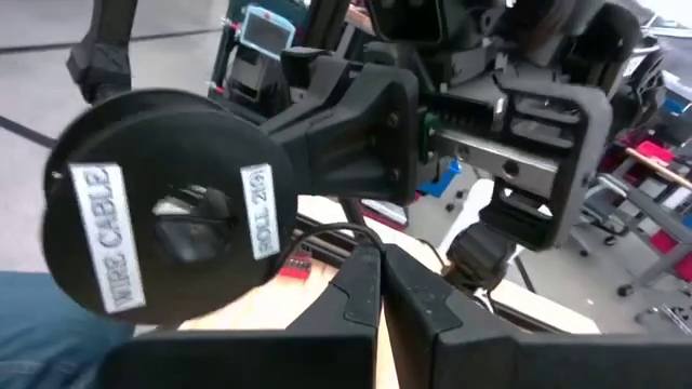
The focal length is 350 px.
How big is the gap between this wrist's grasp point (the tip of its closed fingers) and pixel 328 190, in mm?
47

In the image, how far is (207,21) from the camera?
3.930 meters

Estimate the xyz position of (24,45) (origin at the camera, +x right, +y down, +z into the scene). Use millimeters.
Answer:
(-1918, -892, 2059)

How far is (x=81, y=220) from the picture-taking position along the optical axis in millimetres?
89

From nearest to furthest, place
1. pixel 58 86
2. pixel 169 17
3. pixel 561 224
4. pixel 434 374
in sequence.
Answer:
pixel 434 374
pixel 561 224
pixel 58 86
pixel 169 17

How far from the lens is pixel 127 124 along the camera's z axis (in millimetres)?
89

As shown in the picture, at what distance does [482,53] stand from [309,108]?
0.085 meters

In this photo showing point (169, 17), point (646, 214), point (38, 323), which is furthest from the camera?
point (169, 17)

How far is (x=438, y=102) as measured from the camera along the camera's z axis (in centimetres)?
14.6

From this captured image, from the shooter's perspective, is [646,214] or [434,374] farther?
[646,214]

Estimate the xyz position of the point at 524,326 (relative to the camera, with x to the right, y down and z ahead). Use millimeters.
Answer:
(320, 236, 627)

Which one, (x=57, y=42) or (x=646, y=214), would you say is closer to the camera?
(x=57, y=42)

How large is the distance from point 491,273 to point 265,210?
1.572 ft

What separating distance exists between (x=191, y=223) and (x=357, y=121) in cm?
7.2

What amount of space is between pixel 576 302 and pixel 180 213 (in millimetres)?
3036

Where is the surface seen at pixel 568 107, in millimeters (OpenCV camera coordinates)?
(71, -29, 112)

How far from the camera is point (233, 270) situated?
117 millimetres

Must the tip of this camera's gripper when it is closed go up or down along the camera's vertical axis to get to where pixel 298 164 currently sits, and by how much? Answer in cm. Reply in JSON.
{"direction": "up", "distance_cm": 3.1}

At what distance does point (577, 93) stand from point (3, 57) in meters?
2.718

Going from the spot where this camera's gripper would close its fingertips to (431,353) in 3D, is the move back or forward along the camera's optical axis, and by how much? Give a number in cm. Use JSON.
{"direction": "back", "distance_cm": 4.8}

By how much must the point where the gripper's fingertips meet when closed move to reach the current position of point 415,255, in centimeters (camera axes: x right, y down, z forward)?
(12.2, 9.7, 57.5)

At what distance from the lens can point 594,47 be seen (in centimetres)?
20.4

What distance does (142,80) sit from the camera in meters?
2.295

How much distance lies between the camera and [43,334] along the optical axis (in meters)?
0.414

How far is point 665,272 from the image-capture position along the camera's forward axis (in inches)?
109.28

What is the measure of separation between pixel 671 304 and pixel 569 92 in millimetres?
3683
